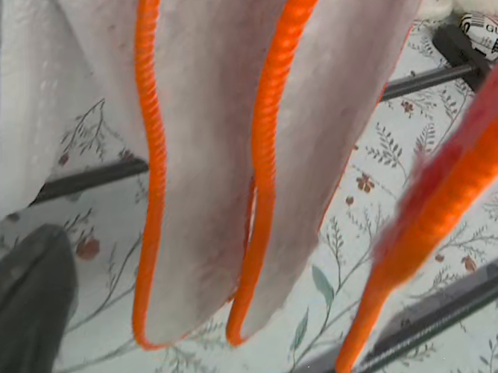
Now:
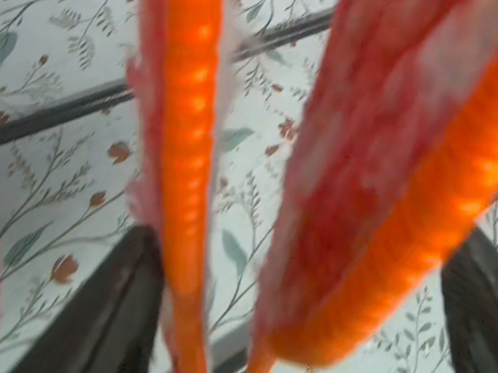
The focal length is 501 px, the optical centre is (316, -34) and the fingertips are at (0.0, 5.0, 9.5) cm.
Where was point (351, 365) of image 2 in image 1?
out of view
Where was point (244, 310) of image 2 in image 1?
[332, 335]
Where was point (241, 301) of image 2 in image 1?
[330, 328]
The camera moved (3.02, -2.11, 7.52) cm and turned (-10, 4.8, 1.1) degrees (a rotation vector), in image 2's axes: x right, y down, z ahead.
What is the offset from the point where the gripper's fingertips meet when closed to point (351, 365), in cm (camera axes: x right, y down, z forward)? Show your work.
Match in image 1: out of view, so can't triangulate
Depth ≈ 29.6 cm
Right of the camera ≈ 2.2 cm
Down from the camera ≈ 22.2 cm
From the fingertips = (right, down, depth) − fingertips = (2.2, 22.2, 29.6) − (0.0, 5.0, 9.5) = (2.2, 17.2, 20.1) cm
Is that point where the fingertips would close? no
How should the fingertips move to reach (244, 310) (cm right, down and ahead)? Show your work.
Match in image 1: (332, 335)
Lens distortion: small
With the camera's turn undone = (332, 335) rotated by (10, -4.8, -1.1) degrees = (296, 215)
Shift in y = 215 − 310 = -95 px
Pixels from centre = 215 − (-34) = 249 px
Depth = (focal length × move down − pixels from centre × move ahead) / shift = (501 × (-2.11) − 249 × 7.52) / (-95) = (-1057.11 − 1872.48) / (-95) = -2929.59 / (-95) = 30.8 cm
Right of the camera ≈ -4.4 cm
Down from the camera ≈ 19.9 cm
From the fingertips = (right, down, depth) − fingertips = (-4.4, 19.9, 30.8) − (0.0, 5.0, 9.5) = (-4.4, 14.9, 21.3) cm
Is that point where the fingertips would close? no
